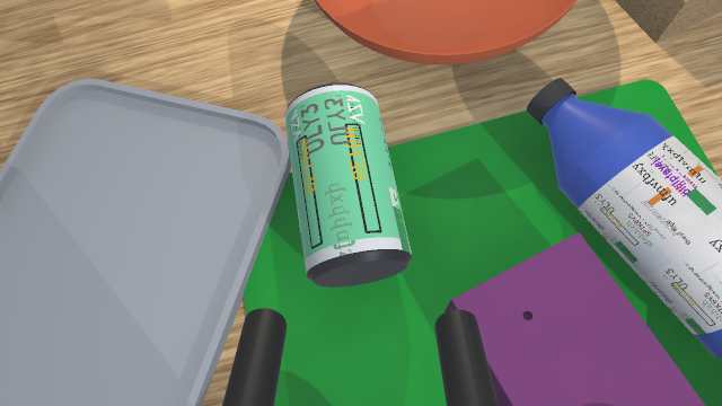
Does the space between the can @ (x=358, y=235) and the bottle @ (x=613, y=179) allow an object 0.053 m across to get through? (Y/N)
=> Y
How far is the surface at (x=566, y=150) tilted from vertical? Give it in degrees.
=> 22
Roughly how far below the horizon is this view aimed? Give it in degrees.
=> 68
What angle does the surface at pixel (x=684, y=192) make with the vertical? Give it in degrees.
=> 82
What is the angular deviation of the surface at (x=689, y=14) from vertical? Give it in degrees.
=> 0
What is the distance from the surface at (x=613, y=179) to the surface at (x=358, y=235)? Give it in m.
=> 0.150
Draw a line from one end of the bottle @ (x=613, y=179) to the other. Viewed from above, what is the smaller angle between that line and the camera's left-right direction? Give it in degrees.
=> 57
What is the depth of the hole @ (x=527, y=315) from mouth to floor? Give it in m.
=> 0.005
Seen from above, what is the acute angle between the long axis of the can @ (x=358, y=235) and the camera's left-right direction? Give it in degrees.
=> 80
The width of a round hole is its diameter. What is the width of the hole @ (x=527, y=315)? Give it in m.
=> 0.005
